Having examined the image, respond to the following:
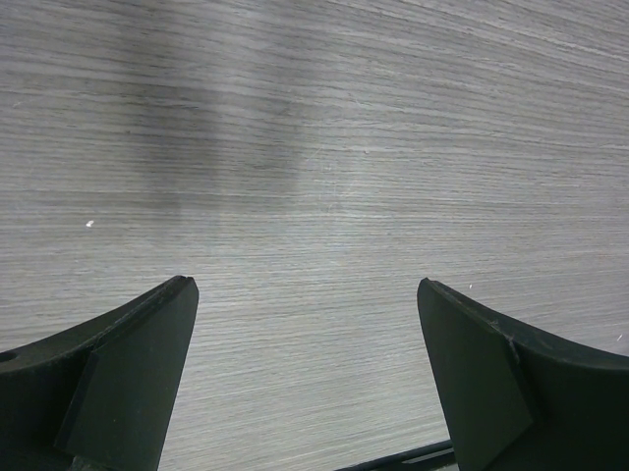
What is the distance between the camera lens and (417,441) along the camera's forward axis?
1.113 feet

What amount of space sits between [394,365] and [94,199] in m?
0.221

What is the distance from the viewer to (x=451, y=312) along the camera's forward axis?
11.5 centimetres

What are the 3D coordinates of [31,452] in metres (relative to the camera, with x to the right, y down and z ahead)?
(-0.048, 0.037, 0.065)

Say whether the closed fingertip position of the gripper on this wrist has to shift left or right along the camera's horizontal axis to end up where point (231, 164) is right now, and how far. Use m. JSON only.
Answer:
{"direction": "left", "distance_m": 0.035}

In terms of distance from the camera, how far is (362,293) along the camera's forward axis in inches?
9.37

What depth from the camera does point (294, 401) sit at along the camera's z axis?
0.847 ft

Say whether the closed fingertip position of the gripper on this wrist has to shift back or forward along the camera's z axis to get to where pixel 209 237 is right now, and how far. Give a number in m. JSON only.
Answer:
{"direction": "forward", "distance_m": 0.037}

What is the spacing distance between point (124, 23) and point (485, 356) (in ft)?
0.526

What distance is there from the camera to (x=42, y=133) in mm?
144

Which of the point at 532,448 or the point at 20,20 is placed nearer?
the point at 532,448

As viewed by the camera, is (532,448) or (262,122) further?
(262,122)

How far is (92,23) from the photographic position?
0.443 ft

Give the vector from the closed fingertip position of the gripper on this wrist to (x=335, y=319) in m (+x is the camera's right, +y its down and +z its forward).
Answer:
(0.016, 0.032, 0.090)

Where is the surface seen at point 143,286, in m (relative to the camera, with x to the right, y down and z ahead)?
(-0.082, 0.023, 0.184)

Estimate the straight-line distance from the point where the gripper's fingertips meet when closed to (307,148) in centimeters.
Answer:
7.0

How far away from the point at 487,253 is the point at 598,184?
10.0 cm

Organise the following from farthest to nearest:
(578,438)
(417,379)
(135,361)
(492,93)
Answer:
(417,379)
(492,93)
(135,361)
(578,438)

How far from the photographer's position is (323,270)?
0.219 metres

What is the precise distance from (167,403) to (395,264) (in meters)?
0.156

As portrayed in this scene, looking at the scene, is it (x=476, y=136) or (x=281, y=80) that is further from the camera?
(x=476, y=136)

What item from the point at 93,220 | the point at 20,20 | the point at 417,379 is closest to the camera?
the point at 20,20

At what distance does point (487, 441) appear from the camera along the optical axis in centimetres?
9.1

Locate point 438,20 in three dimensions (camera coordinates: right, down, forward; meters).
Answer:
(0.058, -0.103, 0.180)

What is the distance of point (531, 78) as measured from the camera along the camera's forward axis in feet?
0.703

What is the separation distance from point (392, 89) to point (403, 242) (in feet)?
0.292

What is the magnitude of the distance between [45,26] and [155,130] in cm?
4.7
